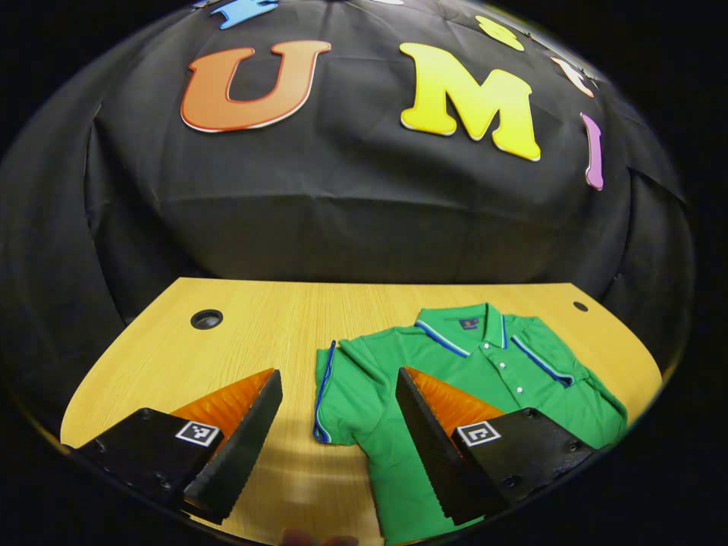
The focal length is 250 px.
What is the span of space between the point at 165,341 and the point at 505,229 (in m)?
0.668

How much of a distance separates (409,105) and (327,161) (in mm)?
207

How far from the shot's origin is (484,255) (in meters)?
0.495

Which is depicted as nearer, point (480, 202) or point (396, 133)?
point (396, 133)

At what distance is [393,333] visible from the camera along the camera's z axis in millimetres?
328

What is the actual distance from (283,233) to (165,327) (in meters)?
0.277

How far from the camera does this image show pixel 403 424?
187 millimetres

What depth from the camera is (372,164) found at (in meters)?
0.387

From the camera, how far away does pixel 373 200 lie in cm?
41.4

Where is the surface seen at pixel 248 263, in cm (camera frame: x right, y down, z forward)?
(-22.3, -2.2, 43.0)

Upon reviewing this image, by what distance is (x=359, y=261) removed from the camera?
0.465 meters

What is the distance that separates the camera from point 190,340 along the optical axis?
255 mm

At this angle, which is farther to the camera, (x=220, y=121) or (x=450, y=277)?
(x=450, y=277)

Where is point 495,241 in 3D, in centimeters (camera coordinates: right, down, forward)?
(29.3, -7.9, 47.8)

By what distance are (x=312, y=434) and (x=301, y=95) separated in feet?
1.806

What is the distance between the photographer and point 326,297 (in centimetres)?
41.5

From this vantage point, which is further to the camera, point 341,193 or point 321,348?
point 341,193
